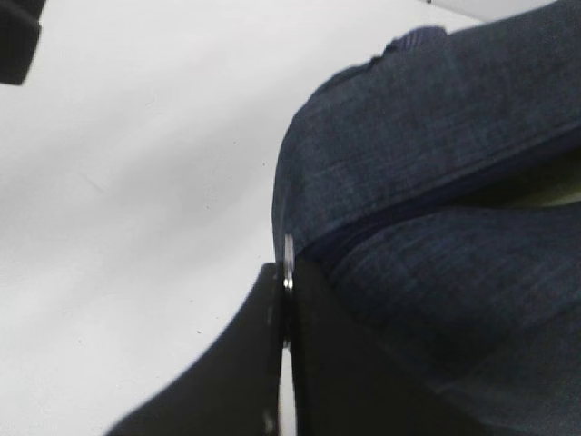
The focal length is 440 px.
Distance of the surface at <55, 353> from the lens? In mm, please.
Its depth is about 314 mm.
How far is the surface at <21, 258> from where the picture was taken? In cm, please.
Close to 36.0 cm.
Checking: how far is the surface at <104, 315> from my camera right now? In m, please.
It's about 0.330 m away.
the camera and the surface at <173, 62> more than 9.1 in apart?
yes
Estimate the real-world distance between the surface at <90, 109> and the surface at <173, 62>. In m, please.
Around 0.105 m.
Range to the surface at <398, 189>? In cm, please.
The surface at <398, 189> sits about 13.0 cm away.
